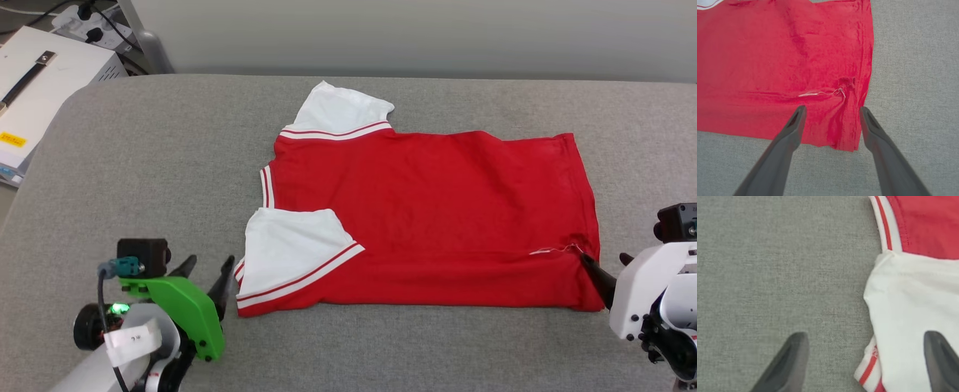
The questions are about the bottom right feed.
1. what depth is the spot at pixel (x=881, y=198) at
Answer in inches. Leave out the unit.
8.9
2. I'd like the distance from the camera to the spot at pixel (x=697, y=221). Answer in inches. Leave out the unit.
8.6
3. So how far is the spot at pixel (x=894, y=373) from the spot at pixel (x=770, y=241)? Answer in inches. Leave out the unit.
4.9
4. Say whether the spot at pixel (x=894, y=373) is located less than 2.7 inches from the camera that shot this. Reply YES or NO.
NO
